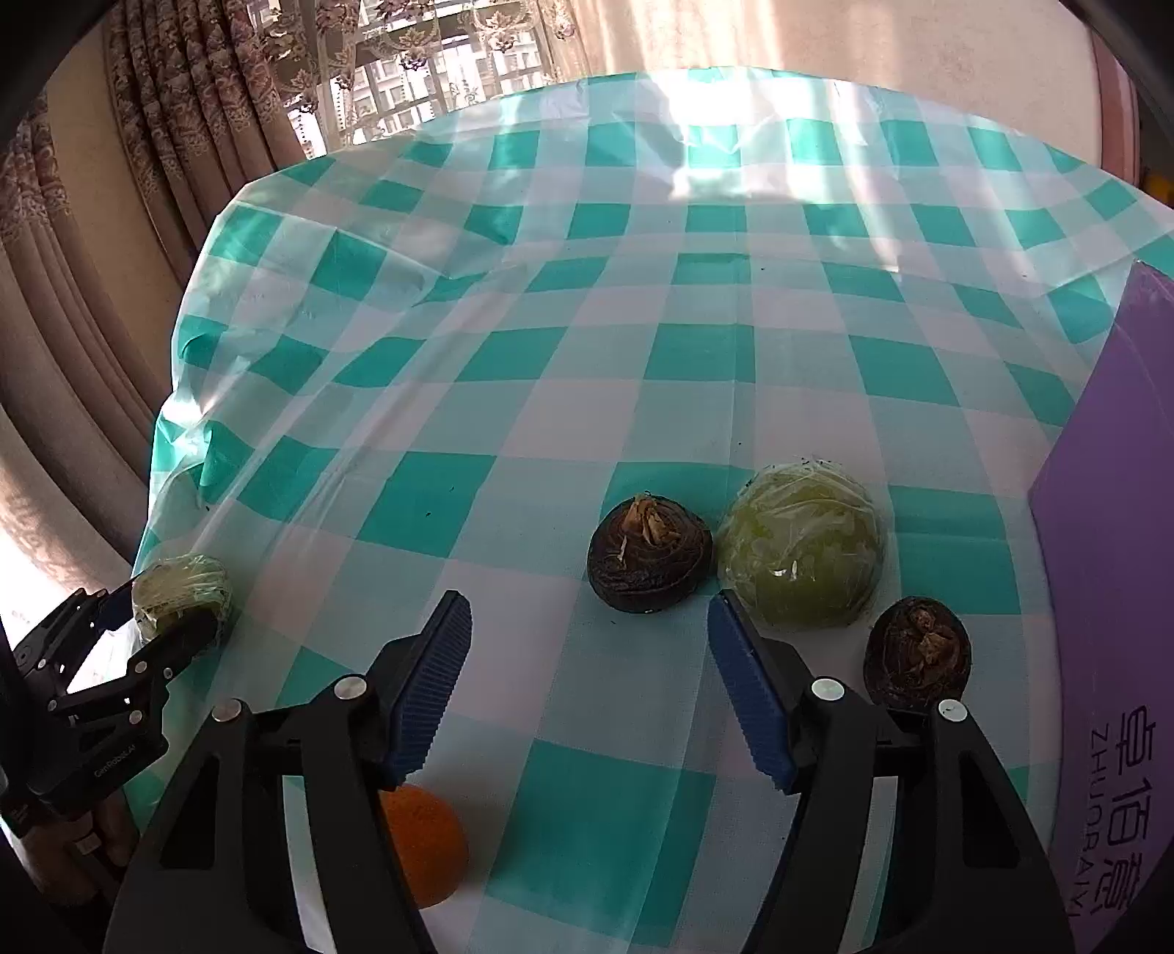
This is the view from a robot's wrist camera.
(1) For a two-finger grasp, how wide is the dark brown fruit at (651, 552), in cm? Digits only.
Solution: 3.8
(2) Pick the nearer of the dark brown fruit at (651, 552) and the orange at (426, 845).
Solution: orange
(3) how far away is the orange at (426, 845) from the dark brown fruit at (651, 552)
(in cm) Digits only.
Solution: 10.5
